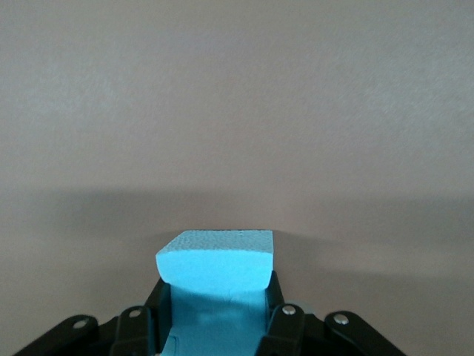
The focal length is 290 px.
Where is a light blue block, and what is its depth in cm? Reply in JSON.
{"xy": [218, 271], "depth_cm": 13.7}
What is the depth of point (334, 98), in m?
0.179
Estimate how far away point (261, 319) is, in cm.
13.3
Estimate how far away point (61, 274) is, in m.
0.213
